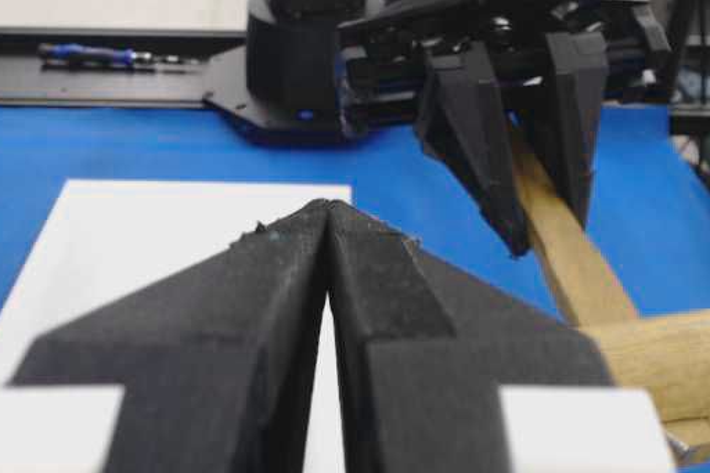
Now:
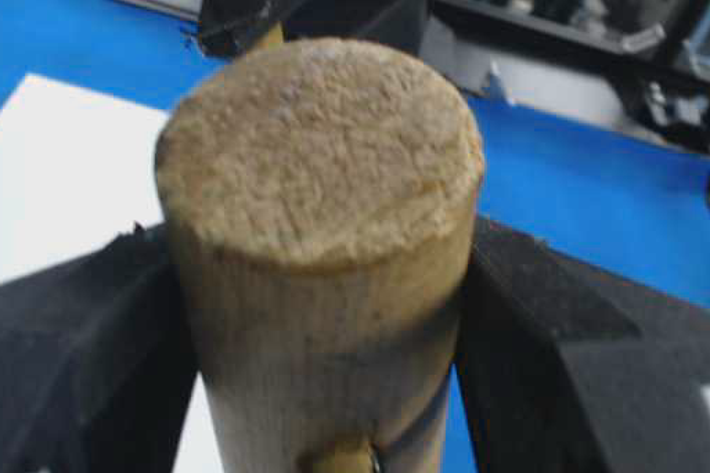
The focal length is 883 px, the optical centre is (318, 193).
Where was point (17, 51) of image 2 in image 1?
[54, 166]
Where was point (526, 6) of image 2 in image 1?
hidden
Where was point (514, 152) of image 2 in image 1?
hidden
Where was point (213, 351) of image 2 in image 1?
moved
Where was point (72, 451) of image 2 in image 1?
on the gripper
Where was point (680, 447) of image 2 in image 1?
on the gripper
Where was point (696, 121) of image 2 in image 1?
[653, 80]
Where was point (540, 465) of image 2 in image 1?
on the gripper
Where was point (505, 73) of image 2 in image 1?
hidden
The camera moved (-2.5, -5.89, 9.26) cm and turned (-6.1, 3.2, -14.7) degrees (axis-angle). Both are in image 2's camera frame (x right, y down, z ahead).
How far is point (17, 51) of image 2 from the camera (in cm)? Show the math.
Match in image 1: (54, 166)
Lens distortion: small
With the camera's turn undone = (54, 166) rotated by (6.1, -3.2, 14.7) degrees = (24, -4)
Parallax in y = -4 − 51 = -55 px
Pixels from centre = -4 − 193 = -197 px
Depth = (focal length × move down − pixels from centre × move ahead) ÷ parallax = (883 × (-5.89) − (-197) × 9.26) ÷ (-55) = (-5200.87 − (-1824.22)) ÷ (-55) = -3376.65 ÷ (-55) = 61.4 cm
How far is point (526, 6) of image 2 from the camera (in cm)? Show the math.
Match in image 1: hidden, so can't triangulate
Depth ≈ 193.9 cm
